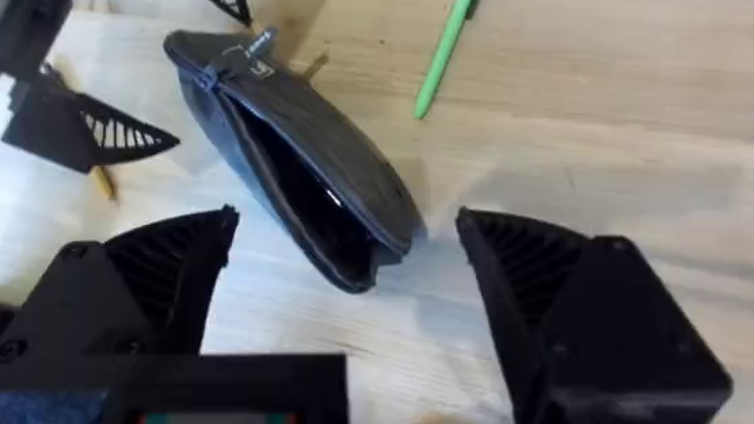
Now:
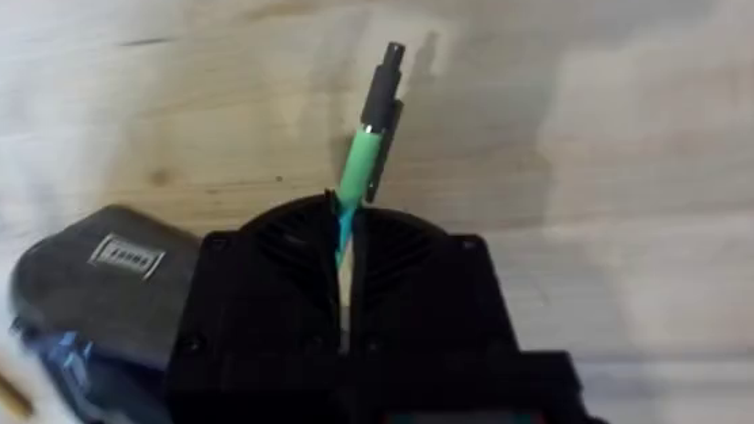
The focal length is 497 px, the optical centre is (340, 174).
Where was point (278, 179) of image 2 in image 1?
[381, 42]
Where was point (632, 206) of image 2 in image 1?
[662, 123]
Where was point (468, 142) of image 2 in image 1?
[541, 44]
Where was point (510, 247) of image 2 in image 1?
[553, 136]
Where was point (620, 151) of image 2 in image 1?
[662, 75]
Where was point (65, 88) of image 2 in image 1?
out of view
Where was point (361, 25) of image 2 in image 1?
out of view
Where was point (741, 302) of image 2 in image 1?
[738, 227]
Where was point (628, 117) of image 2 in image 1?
[674, 49]
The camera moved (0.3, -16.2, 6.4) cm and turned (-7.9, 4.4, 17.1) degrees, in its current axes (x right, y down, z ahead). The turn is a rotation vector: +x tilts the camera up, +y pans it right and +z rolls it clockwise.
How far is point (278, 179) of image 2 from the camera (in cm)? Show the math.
Match in image 1: (381, 42)
Lens distortion: small
Without the rotation = (381, 42) rotated by (7.9, -4.4, -17.1) degrees = (291, -34)
Shift in y = -34 - 179 = -213 px
Pixels from centre = -34 - 174 = -208 px
Depth = (focal length * move down - pixels from centre * move ahead) / shift = (497 * (-16.2) - (-208) * 6.4) / (-213) = (-8051.4 - (-1331.2)) / (-213) = -6720.2 / (-213) = 31.6 cm
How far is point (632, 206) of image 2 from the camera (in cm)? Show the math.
Match in image 1: (662, 123)
Lens distortion: small
Without the rotation = (662, 123) rotated by (7.9, -4.4, -17.1) degrees = (583, -30)
Shift in y = -30 - 206 = -236 px
Pixels from centre = -30 - 174 = -204 px
Depth = (focal length * move down - pixels from centre * move ahead) / shift = (497 * (-16.2) - (-204) * 6.4) / (-236) = (-8051.4 - (-1305.6)) / (-236) = -6745.8 / (-236) = 28.6 cm
